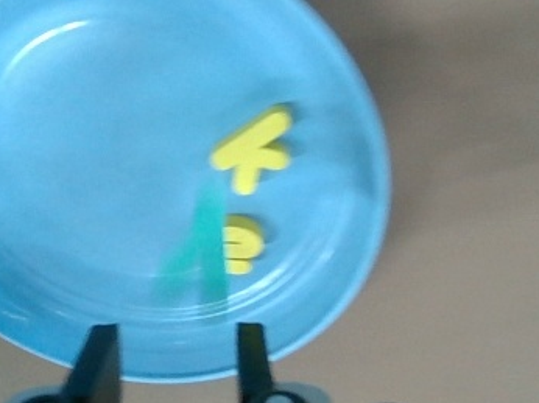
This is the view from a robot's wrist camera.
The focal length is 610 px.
[request] Check whether the end effector's approach axis comes within 33 millimetres of the blue plate located at (24, 140). Return a boolean.
[reply] false
[request] Is the blue plate located at (24, 140) beyond where the jaws end up after a 200 millimetres advance along their pointing direction? Return a boolean.
[reply] false
[request] How far should the hand move laterally to line up with the blurred teal letter located at (201, 252)? I need it in mm.
[reply] 5 millimetres to the right.
[request] What's the distance from my viewpoint to the blurred teal letter located at (201, 252)? I need it in mm.
[reply] 250 millimetres.
[request] How far above or below the gripper's pointing line is the blurred teal letter located at (201, 252) in the wrist camera image? I need it in mm.
[reply] 4 millimetres up in the tool frame.
